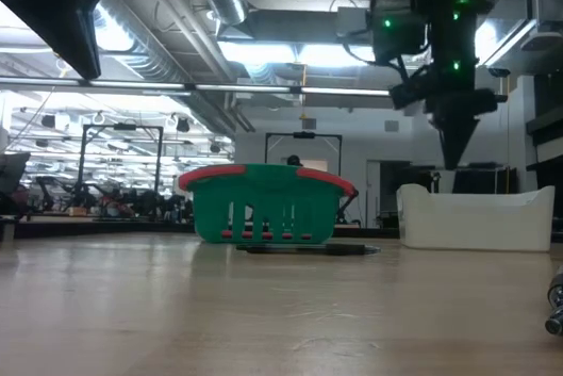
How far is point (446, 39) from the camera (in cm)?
43.2
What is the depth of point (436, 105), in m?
0.41
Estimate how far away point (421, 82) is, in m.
0.44
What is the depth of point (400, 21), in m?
0.44
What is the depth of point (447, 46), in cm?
43.3
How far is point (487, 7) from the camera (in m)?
0.43
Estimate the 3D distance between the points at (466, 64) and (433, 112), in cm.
7.9
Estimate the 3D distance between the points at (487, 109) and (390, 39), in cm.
15.7
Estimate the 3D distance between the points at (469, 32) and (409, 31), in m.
0.07
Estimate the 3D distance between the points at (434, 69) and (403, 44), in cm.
5.2
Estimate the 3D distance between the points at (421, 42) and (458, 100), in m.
0.12
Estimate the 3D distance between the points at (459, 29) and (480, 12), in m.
0.05
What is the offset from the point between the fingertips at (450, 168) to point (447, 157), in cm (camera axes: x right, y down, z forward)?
-0.9, -1.5, -1.3
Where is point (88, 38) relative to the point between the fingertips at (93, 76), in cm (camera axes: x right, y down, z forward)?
0.9, -2.7, -1.9
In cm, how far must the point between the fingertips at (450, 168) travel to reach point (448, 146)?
3.7
